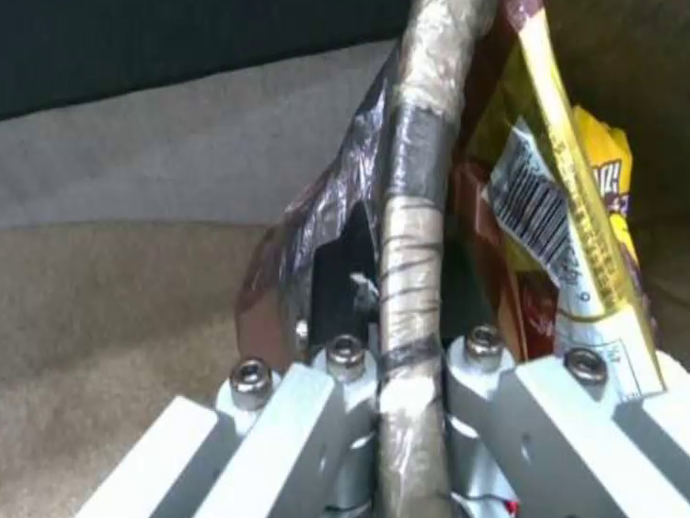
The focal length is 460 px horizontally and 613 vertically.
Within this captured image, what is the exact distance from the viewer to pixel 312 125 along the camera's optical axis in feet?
1.085

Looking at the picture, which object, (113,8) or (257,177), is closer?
(113,8)

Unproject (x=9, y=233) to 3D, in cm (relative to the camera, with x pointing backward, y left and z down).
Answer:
(-41.2, 31.3, -1.7)

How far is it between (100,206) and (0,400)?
0.139 meters

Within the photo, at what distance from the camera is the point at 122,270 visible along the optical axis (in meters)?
0.402

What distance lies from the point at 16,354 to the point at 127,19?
0.265 metres

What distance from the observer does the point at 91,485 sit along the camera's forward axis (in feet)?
1.090

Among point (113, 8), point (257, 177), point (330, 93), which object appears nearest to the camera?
point (113, 8)

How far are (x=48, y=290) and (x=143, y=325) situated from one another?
93mm

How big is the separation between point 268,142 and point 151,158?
98 mm

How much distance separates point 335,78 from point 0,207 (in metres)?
0.316

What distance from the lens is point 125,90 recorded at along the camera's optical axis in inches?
9.40

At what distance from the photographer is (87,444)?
342mm

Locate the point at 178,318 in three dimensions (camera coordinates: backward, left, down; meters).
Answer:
(-0.385, 0.140, 0.037)

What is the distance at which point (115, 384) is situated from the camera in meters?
0.361

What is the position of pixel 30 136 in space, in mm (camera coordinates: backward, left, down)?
(-343, 244, -71)

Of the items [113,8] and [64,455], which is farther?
[64,455]

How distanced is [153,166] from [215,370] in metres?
0.133

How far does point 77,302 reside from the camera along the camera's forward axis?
38.8 centimetres

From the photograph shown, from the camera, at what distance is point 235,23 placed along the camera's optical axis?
0.775 feet

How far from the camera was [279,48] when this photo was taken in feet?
0.816

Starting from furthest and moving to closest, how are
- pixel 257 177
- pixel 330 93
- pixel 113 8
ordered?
pixel 257 177 > pixel 330 93 > pixel 113 8

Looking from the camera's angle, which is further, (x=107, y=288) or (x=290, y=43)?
(x=107, y=288)
